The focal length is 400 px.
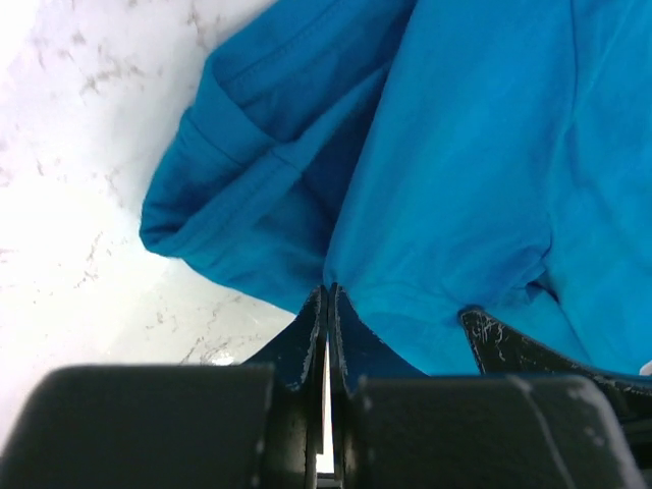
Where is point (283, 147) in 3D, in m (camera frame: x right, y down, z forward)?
(-0.018, -0.036, 0.147)

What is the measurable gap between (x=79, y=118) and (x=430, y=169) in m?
0.139

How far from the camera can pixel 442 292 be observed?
23.2 centimetres

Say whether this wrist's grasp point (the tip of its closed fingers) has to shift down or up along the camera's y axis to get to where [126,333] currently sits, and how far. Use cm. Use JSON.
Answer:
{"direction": "down", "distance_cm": 2.0}

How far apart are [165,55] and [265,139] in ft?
0.135

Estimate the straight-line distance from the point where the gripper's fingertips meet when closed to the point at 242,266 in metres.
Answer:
0.041

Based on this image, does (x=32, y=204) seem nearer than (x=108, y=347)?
Yes

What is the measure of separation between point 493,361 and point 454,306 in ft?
0.127

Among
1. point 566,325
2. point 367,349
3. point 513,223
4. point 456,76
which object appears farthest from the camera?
point 566,325

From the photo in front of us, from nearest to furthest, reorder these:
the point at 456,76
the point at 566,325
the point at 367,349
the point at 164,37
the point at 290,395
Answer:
the point at 290,395
the point at 367,349
the point at 164,37
the point at 456,76
the point at 566,325

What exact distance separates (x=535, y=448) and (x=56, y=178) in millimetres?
154

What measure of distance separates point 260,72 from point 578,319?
12.49 inches

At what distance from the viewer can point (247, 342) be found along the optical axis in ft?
0.686

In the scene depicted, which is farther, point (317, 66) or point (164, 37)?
point (317, 66)

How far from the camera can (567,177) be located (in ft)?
0.764

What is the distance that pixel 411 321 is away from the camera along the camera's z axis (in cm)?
23.5

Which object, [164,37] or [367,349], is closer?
[367,349]

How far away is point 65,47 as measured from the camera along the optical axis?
116 mm

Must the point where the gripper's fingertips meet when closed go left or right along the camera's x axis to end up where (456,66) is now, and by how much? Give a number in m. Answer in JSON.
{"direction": "right", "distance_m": 0.054}

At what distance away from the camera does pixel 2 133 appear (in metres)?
0.121

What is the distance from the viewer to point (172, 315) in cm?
18.1

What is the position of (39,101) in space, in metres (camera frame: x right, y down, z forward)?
(-0.089, -0.044, 0.120)

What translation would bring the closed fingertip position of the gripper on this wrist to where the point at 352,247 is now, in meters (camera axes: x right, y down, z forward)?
(0.011, -0.018, 0.030)

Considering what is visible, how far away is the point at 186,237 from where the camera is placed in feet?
0.453

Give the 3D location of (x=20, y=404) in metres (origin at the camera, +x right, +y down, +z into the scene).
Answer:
(-0.136, 0.069, 0.173)

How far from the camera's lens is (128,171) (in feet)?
0.464

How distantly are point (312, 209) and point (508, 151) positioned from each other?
10.7 centimetres
